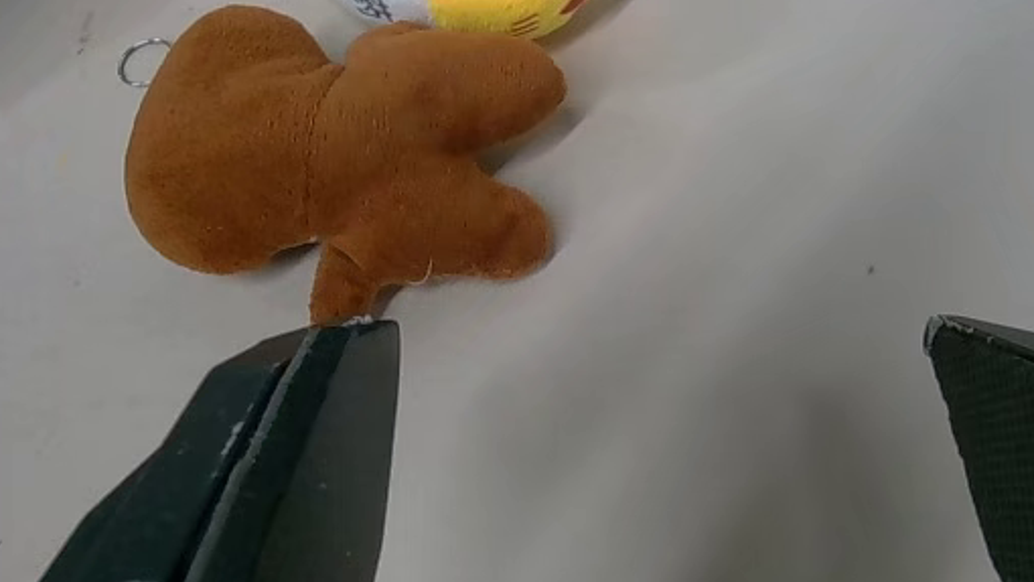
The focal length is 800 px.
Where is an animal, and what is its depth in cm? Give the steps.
Position in the image: (343, 169)
Endpoints: (128, 149), (523, 191)
Apparent size = sqrt((523 - 128)^2 + (191 - 149)^2) = 397 px
Physical size ≈ 9.4 cm
Depth = focal length * physical size / apparent size = 800 * 9.4 / 397 = 18.9 cm
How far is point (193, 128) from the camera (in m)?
0.18
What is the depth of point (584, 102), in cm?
22.0
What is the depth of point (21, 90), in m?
0.24
